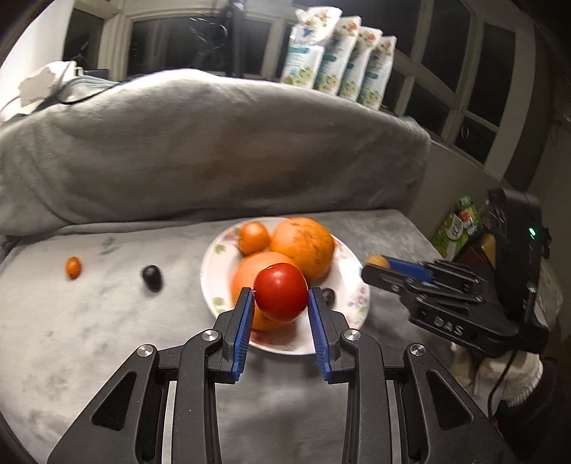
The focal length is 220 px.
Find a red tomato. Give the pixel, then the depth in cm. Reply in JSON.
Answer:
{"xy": [280, 291], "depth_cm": 10.7}

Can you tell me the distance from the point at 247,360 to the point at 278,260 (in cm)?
9.7

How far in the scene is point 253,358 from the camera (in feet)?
0.58

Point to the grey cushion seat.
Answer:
(89, 321)

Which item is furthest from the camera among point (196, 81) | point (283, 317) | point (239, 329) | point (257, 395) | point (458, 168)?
point (458, 168)

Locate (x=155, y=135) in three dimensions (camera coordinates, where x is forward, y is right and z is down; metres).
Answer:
(0.198, -0.141, -0.114)

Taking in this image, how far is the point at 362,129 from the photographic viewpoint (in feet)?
0.97

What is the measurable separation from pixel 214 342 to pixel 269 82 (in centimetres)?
28.3

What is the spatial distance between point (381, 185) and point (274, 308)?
1.207 feet

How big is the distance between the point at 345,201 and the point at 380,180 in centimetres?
8.3

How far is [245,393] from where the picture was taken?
0.15m

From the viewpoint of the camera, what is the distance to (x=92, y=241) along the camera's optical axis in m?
0.23

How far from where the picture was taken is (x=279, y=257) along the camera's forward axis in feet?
0.63

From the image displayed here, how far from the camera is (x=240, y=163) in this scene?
262mm

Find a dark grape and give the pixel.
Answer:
[329, 295]

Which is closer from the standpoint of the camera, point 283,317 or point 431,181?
point 283,317

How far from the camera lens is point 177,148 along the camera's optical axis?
21.8cm

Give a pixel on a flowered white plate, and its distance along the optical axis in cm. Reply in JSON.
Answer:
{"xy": [211, 261], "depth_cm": 21.9}

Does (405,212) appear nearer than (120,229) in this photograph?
No

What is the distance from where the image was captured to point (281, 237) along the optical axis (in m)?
0.23

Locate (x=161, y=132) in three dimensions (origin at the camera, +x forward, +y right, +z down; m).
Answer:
(0.198, -0.134, -0.117)

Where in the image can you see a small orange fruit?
(73,267)
